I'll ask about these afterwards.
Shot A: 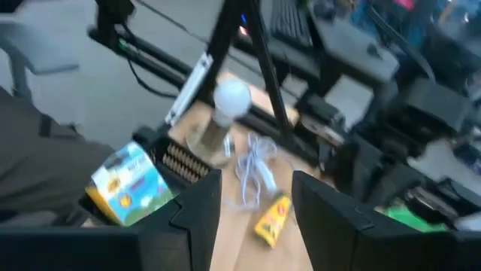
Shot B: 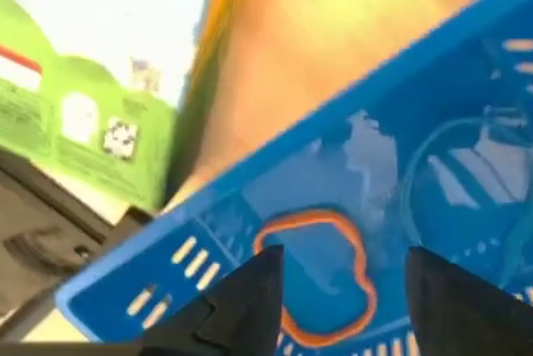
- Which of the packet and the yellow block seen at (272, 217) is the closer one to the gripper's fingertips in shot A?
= packet
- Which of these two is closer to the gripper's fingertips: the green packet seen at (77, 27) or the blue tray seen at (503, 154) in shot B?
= blue tray
